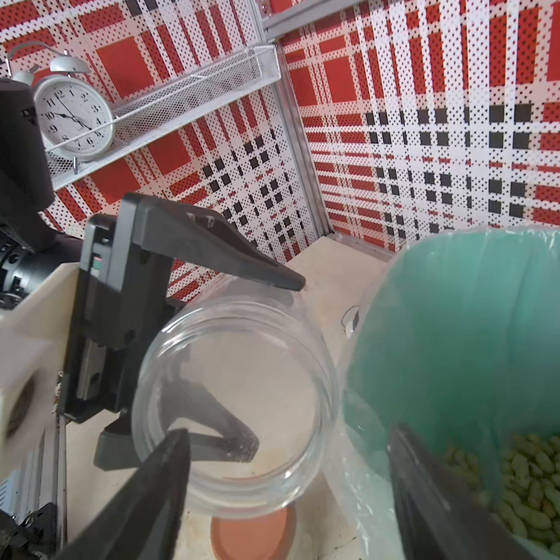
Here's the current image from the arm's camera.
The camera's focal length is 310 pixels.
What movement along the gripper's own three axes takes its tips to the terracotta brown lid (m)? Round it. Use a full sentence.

Seen from the gripper's frame, the fingertips reach the terracotta brown lid by moving 0.02m to the left, 0.24m down and 0.09m forward.

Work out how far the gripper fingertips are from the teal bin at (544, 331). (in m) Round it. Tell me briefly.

Distance from the fingertips to the teal bin: 0.29m.

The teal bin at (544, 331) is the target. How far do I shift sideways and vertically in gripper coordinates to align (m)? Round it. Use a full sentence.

In the tool frame, pointing the fingers straight at the teal bin at (544, 331) calls for a shift of 0.23m to the right and 0.08m down.

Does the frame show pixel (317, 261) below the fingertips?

No.

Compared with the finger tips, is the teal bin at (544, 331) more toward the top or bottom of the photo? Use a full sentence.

The teal bin at (544, 331) is nearer the top of the photo than the finger tips.

